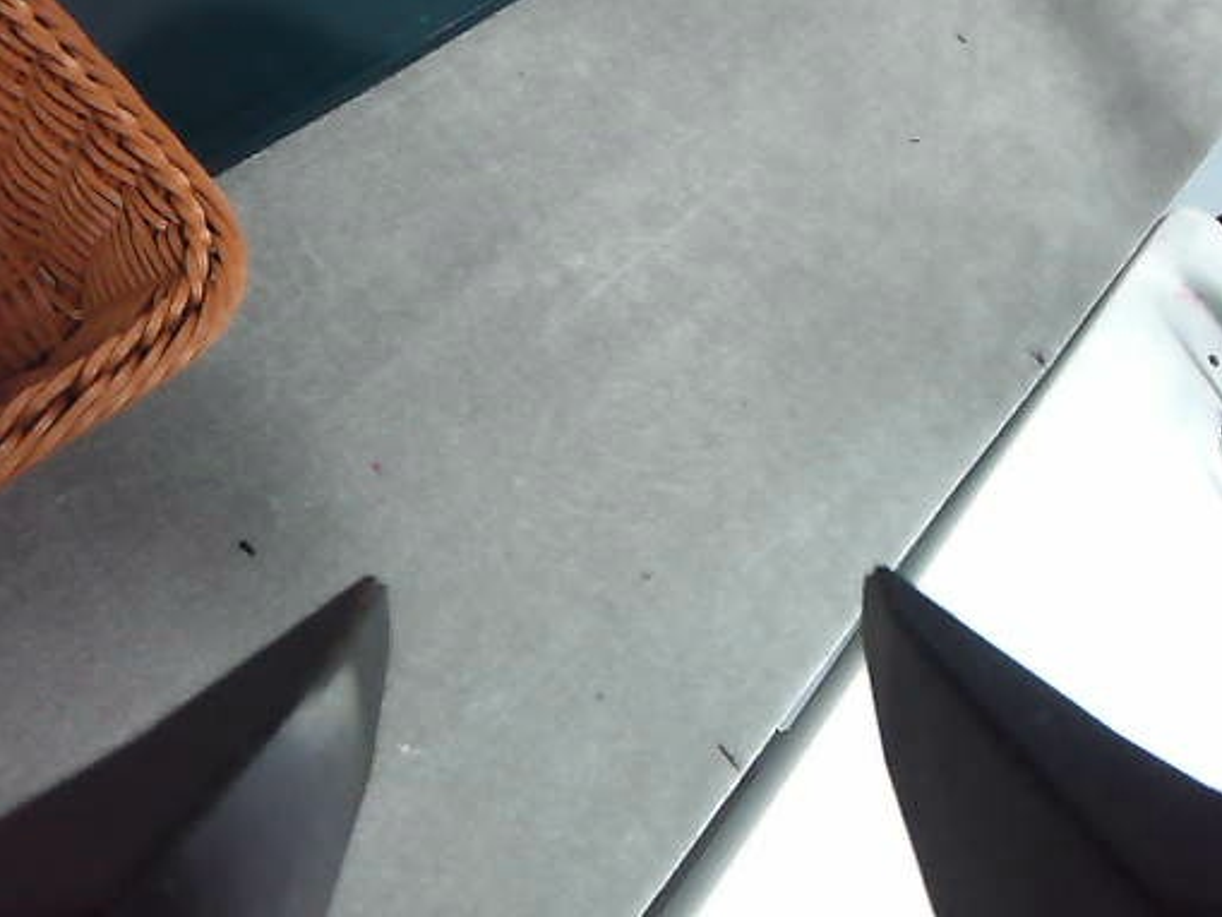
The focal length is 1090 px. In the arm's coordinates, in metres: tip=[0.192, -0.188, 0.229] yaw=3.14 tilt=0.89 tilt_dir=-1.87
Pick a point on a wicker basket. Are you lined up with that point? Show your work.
Wicker basket: at (44, 255)
Going straight down, the gripper lands at: (382, 789)
Offset right in the picture ≈ -0.108 m
Offset up in the picture ≈ 0.132 m
Picture right, in the arm's axes = (cos(yaw), sin(yaw)) = (cos(3.14), sin(3.14)) = (-1.000, 0.002)
Picture up, in the arm's axes = (-sin(yaw), cos(yaw)) = (-0.002, -1.000)
Move = offset right × picture right + offset up × picture up = -0.108 × (-1.000, 0.002) + 0.132 × (-0.002, -1.000) = (0.108, -0.132) m
New position = tip + move = (0.192, -0.188) + (0.108, -0.132) = (0.300, -0.320) m
Length of the move = √(0.108² + (-0.132)²) = 0.171 m
Lined up (within 0.02 m)? 0.171 ≥ 0.02, so no
